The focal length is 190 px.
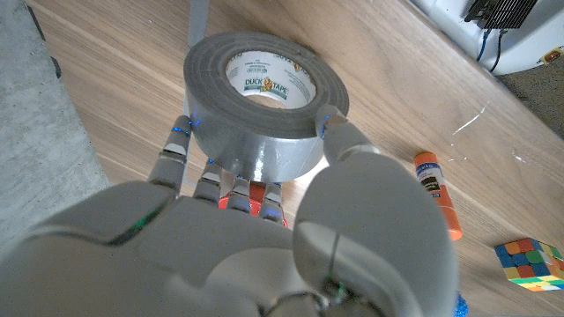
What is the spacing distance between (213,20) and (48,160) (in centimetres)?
45.7

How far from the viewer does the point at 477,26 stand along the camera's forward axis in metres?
0.609

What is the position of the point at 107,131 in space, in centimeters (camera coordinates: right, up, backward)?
(-36.8, 6.3, -42.1)

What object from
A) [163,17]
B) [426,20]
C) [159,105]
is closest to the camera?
[426,20]

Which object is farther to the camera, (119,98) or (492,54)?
(492,54)

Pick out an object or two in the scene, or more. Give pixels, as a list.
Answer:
- tape [265, 101]
- glue stick [436, 195]

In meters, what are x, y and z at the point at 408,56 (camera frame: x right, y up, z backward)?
(0.131, 0.099, -0.195)

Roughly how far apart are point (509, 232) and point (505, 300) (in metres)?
0.386

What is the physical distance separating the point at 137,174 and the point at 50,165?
0.158 metres

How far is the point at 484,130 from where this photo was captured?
0.228 m

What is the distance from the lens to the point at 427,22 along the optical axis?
17.5cm

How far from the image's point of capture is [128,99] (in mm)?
337

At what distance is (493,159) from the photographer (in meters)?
0.251

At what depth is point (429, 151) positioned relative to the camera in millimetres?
266

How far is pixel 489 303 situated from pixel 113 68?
3.468 feet

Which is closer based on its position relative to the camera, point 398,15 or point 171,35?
point 398,15

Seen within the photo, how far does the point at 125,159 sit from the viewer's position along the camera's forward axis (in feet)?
1.617

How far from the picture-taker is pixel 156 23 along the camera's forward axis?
0.233 m
